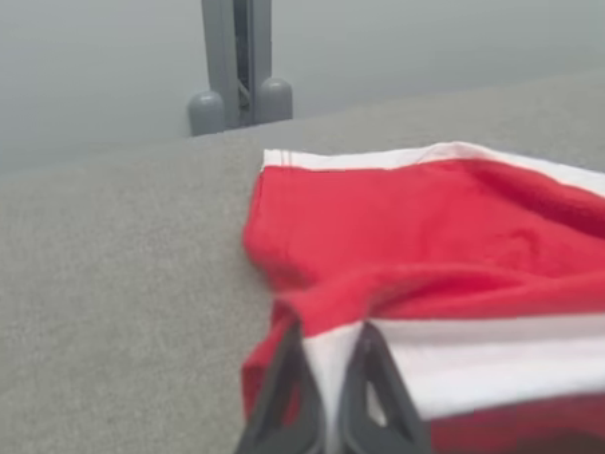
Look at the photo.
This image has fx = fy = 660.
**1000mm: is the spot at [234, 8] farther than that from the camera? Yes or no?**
No

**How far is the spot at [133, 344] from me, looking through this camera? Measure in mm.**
292

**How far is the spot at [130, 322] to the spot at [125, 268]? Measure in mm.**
38

